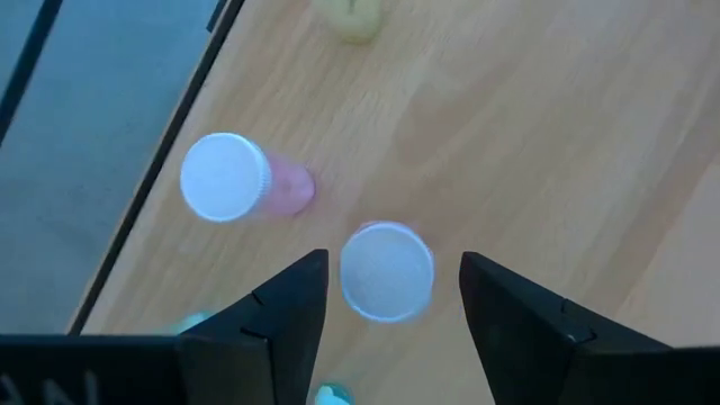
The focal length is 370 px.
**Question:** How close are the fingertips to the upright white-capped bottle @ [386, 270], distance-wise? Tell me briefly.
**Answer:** Distance from the claw tips to the upright white-capped bottle @ [386, 270] is estimated at 1.3 cm.

